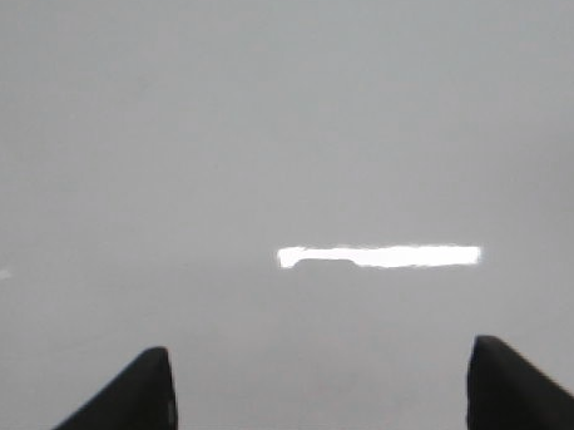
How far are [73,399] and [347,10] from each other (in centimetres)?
27.4

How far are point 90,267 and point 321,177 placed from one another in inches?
5.62

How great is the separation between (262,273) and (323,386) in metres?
0.073

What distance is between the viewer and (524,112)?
34.8 cm

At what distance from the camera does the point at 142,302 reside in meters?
0.359

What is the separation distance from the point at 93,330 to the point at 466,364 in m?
0.214

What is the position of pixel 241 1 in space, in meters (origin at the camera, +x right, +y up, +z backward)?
(-0.027, 0.125, -0.365)

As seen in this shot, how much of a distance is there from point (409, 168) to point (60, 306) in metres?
0.215

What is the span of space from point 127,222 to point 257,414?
13.3 centimetres

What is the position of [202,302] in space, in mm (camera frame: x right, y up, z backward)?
(-48, -50, -356)

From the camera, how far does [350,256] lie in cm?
35.1

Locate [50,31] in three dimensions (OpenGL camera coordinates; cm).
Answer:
(-13.8, 10.7, -37.3)

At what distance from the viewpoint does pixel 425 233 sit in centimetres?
34.8

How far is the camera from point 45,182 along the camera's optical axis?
368 mm

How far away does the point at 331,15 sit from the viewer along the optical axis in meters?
0.360

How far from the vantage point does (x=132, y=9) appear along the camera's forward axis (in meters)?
0.370

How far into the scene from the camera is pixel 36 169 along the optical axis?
1.209ft

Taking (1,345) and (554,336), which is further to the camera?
(1,345)

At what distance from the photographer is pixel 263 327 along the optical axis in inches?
13.88

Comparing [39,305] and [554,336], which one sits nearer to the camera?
[554,336]
